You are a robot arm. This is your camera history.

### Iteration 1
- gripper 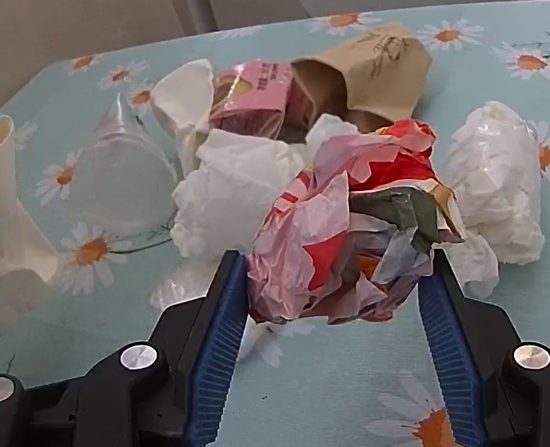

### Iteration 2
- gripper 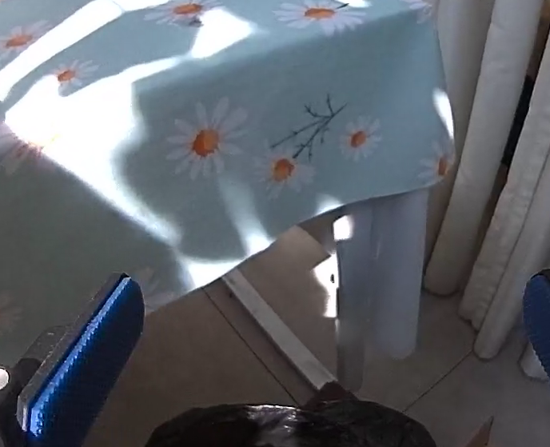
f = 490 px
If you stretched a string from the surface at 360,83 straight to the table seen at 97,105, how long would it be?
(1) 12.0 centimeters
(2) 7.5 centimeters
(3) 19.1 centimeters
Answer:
(3)
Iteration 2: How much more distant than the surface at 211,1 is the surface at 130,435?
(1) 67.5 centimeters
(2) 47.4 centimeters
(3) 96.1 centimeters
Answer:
(2)
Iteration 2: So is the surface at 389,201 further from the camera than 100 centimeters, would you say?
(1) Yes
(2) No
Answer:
(2)
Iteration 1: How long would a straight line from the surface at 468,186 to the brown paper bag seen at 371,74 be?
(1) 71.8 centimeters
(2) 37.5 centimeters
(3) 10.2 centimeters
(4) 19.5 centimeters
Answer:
(3)
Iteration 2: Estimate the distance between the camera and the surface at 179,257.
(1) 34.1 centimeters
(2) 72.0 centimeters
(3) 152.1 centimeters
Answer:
(1)
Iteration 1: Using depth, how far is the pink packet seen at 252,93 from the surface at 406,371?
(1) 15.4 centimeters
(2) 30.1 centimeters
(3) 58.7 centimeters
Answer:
(1)
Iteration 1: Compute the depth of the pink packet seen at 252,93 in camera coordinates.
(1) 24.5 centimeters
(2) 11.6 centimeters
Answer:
(1)
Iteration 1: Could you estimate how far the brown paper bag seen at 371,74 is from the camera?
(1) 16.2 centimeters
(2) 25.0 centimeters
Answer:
(2)
